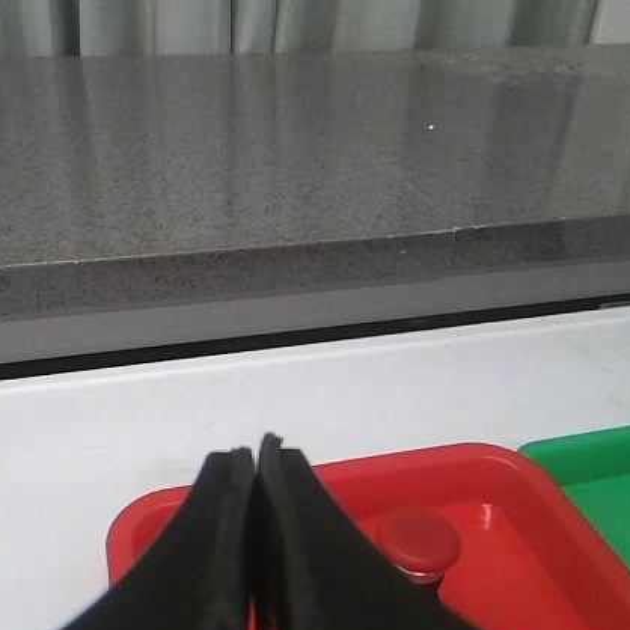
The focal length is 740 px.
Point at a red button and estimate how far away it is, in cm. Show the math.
Location: (418, 538)
Endpoints: (392, 513), (447, 567)
Size in pixels = √((447 − 392)² + (567 − 513)²) = 77 px
True size ≈ 3.4 cm
Distance from the camera = focal length × true size / size in pixels = 740 × 3.4 / 77 = 32.7 cm
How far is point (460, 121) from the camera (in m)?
0.830
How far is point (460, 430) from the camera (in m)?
0.528
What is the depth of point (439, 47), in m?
1.177
